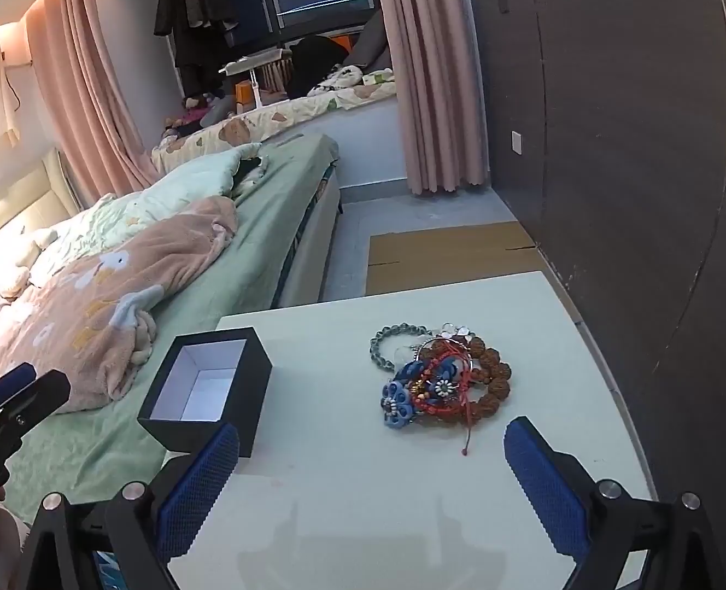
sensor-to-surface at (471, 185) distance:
178.9cm
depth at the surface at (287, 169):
108.8cm
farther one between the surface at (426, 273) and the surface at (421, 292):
the surface at (426, 273)
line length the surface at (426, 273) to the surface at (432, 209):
56.6cm
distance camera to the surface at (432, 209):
163.9cm
